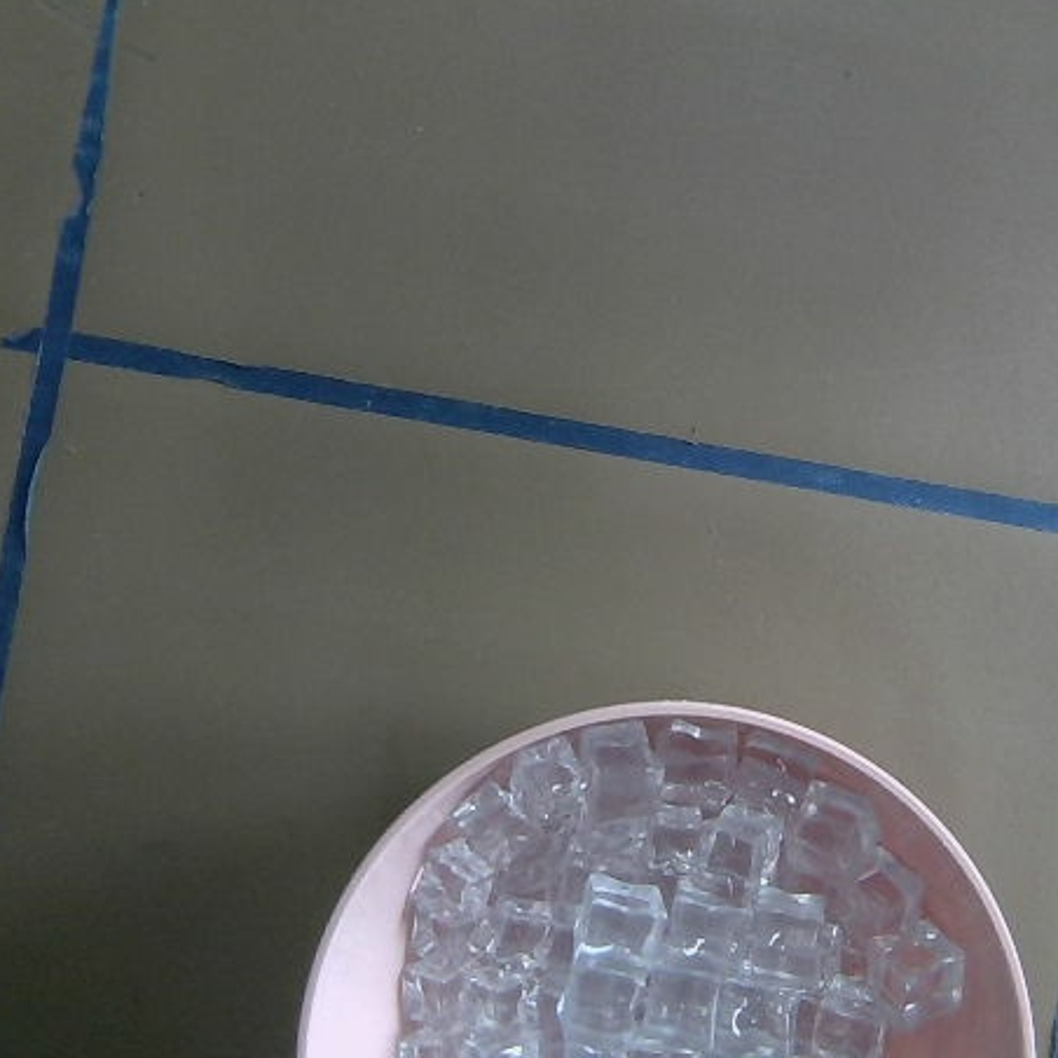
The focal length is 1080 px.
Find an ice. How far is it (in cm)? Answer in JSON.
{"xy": [916, 970], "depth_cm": 33.5}
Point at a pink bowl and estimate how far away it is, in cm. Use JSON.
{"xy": [349, 1012], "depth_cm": 31.7}
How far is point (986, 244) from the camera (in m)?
0.39
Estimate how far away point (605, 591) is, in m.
0.39
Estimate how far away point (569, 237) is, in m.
0.39
